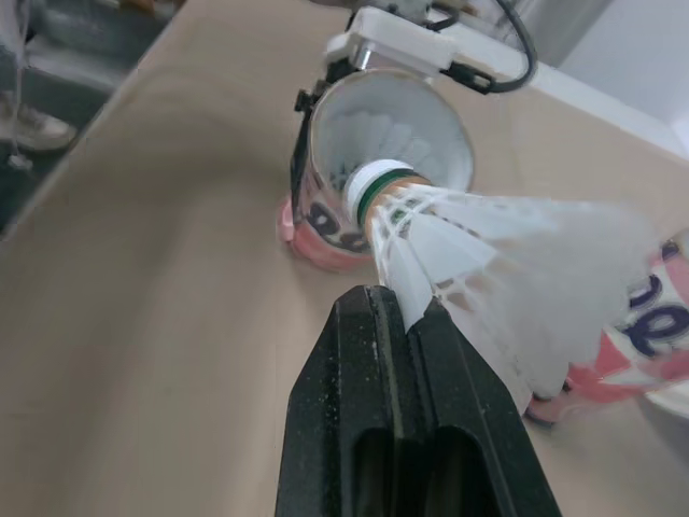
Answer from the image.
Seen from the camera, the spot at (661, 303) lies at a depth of 8.5 in.
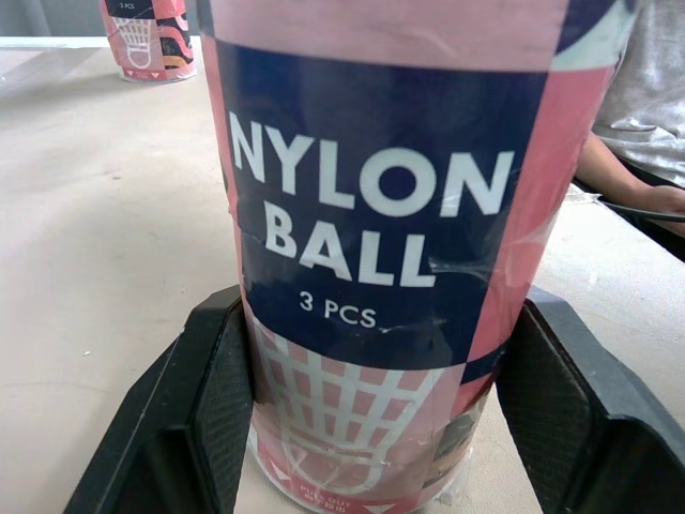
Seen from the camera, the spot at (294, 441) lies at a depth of 3.2 in.
